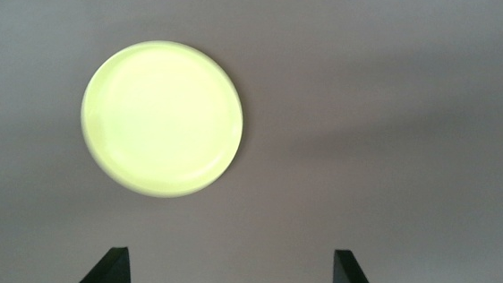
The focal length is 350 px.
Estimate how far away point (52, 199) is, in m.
0.44
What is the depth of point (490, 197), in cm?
46.2
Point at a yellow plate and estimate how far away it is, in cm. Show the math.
Location: (161, 110)
Endpoints: (81, 119), (242, 119)
Size in pixels = 242 - 81 = 161 px
Physical size ≈ 18.6 cm
Distance = focal length × physical size / size in pixels = 350 × 18.6 / 161 = 40.4 cm
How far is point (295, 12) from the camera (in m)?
0.39
